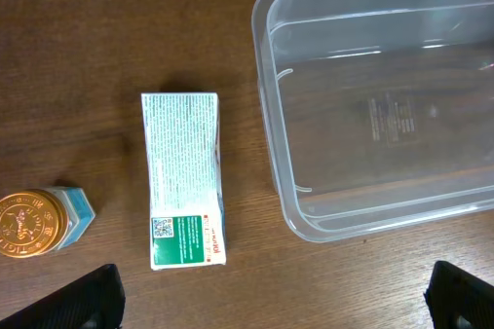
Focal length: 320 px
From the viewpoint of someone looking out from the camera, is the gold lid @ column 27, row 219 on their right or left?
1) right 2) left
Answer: 2
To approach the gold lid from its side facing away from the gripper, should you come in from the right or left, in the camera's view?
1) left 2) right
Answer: 1
